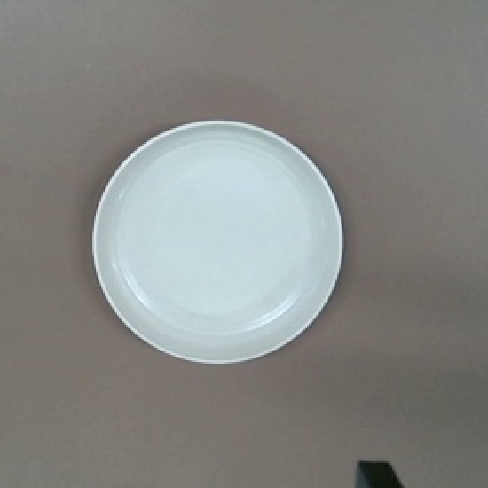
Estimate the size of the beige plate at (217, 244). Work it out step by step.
Physical size ≈ 19.9 cm
Opposite edges: (93, 243), (343, 243)
Size in pixels = 343 − 93 = 250 px
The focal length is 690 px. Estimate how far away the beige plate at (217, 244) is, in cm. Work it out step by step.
Distance = focal length × physical size / size in pixels = 690 × 19.9 / 250 = 54.9 cm
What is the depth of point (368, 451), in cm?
60.2
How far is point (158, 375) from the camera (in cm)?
59.5
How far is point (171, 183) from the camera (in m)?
0.553
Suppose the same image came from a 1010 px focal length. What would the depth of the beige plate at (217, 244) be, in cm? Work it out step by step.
Distance = focal length × physical size / size in pixels = 1010 × 19.9 / 250 = 80.4 cm
